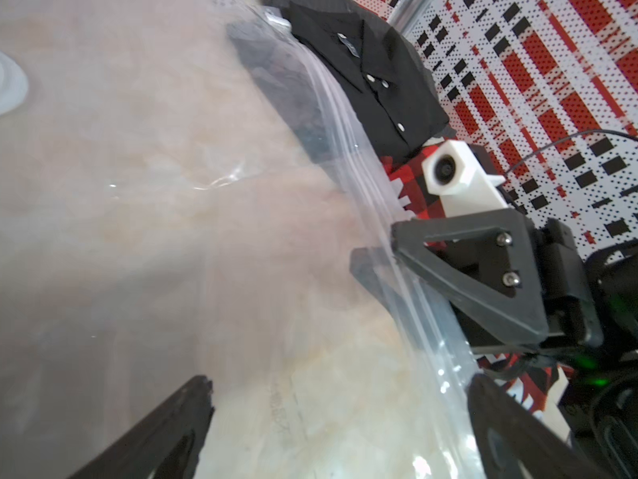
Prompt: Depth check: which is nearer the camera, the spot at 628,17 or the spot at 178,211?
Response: spot at 178,211

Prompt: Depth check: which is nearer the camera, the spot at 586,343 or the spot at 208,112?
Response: spot at 586,343

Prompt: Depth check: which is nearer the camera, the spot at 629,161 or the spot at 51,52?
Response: spot at 51,52

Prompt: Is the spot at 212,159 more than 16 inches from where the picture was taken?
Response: No

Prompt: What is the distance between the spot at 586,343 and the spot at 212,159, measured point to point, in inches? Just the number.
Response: 10.7

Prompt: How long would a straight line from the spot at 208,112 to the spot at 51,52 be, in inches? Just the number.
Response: 4.2

